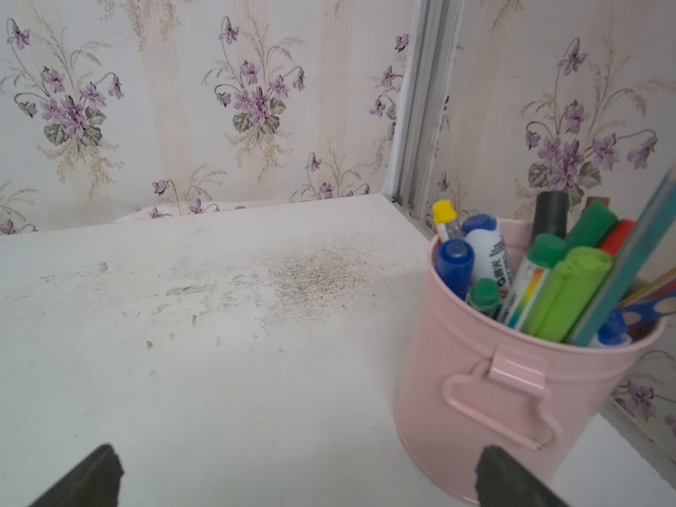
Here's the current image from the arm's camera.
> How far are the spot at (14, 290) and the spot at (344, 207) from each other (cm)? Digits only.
38.7
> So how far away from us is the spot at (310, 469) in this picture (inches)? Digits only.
8.3
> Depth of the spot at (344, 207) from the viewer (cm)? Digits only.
50.5
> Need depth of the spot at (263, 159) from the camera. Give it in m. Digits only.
0.495
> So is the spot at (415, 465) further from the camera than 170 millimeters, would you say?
yes
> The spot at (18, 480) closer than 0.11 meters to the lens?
no
